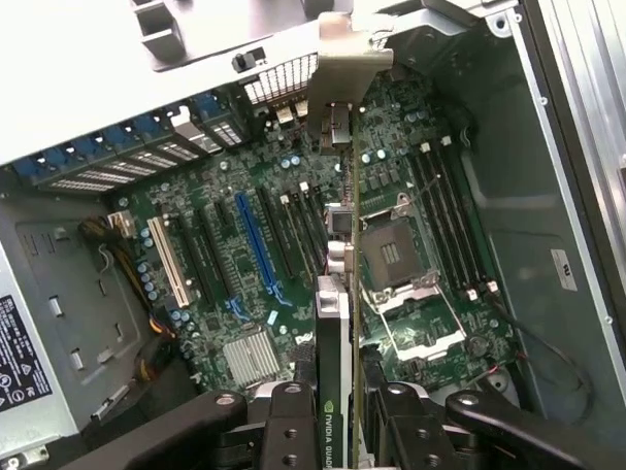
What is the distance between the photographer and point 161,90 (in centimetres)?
22.7

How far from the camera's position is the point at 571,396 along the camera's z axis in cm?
32.4

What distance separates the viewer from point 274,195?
1.244ft

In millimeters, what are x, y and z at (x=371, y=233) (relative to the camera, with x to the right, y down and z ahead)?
(55, -1, 383)

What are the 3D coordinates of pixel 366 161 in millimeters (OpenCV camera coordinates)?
(49, -68, 375)

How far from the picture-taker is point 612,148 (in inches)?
16.41

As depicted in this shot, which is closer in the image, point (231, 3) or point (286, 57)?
point (286, 57)

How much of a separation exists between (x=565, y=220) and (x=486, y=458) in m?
0.212

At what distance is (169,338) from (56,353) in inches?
3.89

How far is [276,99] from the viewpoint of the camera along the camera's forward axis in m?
0.345

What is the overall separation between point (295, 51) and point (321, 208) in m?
0.173

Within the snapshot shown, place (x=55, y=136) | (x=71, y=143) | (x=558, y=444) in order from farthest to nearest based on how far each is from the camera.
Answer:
(x=71, y=143) → (x=55, y=136) → (x=558, y=444)

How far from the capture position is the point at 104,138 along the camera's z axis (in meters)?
0.264

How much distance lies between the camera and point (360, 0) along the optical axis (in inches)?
15.33

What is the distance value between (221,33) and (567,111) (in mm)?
306

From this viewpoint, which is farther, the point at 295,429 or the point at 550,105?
the point at 550,105

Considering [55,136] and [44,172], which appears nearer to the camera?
[55,136]

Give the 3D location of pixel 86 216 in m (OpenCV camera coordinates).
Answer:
(-0.190, -0.015, 0.338)

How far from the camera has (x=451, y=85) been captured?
0.350 meters

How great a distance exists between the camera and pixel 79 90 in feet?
1.267

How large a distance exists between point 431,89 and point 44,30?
1.220ft

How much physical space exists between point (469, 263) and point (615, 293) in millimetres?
147

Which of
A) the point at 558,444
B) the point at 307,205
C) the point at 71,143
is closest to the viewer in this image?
the point at 558,444
